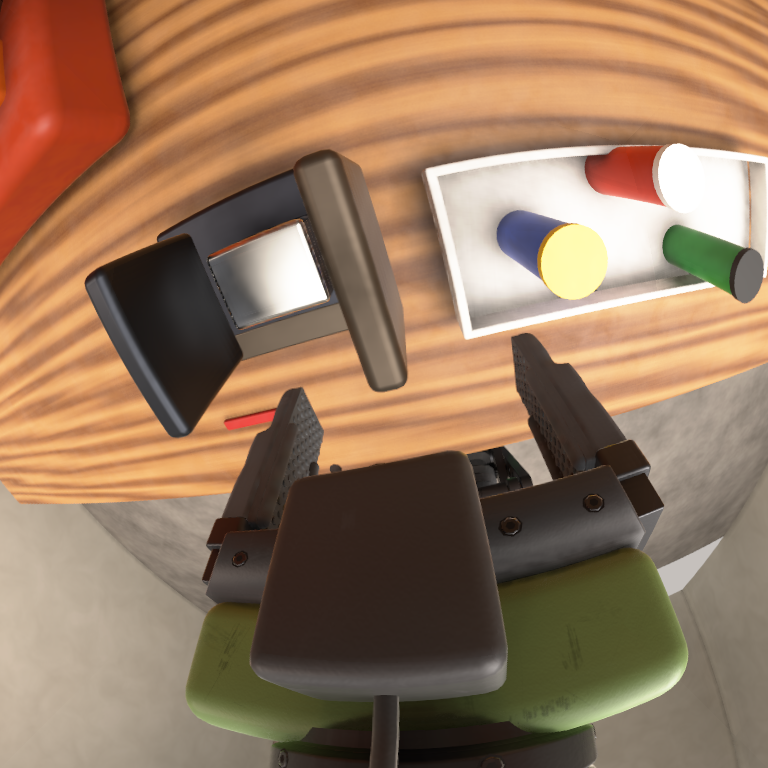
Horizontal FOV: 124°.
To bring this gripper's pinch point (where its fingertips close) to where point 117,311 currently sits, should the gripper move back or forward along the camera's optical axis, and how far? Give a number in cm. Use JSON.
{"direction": "forward", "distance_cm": 2.4}

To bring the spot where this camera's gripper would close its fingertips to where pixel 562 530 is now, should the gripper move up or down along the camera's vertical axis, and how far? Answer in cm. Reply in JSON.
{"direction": "down", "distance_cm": 2.6}

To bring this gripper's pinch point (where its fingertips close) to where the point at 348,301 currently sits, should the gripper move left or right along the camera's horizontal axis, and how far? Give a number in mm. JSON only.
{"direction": "left", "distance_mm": 30}

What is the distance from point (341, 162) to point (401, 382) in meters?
0.124

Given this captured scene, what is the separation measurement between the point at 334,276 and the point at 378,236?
84 millimetres

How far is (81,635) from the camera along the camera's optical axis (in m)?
1.575

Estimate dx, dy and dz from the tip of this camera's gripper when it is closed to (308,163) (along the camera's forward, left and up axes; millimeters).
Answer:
(-17, 47, 104)

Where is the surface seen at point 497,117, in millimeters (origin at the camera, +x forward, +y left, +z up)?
(289, -120, 283)

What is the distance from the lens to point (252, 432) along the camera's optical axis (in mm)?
522

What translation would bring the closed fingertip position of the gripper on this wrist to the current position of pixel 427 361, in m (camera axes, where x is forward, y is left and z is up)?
(0.292, -0.043, 0.030)

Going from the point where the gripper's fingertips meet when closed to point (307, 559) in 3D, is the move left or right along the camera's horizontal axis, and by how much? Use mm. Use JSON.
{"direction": "left", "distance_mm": 23}

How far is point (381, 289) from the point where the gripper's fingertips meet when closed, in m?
0.057

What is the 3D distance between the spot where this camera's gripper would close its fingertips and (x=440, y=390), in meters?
0.321

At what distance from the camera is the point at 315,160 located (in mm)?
140

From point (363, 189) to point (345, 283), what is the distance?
3.58 inches

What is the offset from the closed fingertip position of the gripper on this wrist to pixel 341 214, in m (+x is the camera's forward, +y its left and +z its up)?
(-0.004, 0.032, 0.082)

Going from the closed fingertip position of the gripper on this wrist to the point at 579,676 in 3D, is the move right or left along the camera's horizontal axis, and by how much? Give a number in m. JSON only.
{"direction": "right", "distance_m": 0.017}

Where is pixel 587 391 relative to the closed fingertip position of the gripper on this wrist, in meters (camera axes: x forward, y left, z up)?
(-0.058, -0.053, -0.001)

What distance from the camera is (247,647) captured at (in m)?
0.052

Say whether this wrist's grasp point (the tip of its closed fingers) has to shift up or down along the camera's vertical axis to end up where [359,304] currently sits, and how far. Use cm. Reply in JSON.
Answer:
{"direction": "up", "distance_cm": 4.2}
